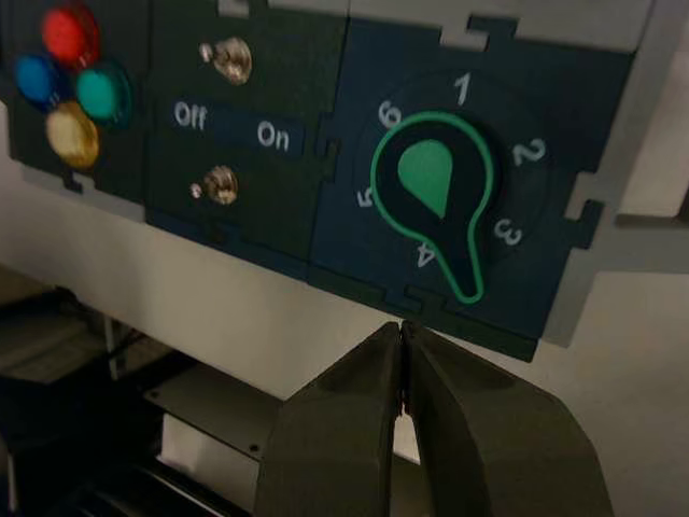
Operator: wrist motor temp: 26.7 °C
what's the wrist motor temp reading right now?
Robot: The wrist motor temperature reads 26.7 °C.
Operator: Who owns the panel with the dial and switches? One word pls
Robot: Unknown
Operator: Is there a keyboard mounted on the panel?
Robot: No, there's no keyboard on the panel.
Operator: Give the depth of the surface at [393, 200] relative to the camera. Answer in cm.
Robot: 15.7 centimetres
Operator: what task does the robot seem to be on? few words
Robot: Operating a control panel
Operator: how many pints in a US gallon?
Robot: There are 8 US pints in a US gallon.
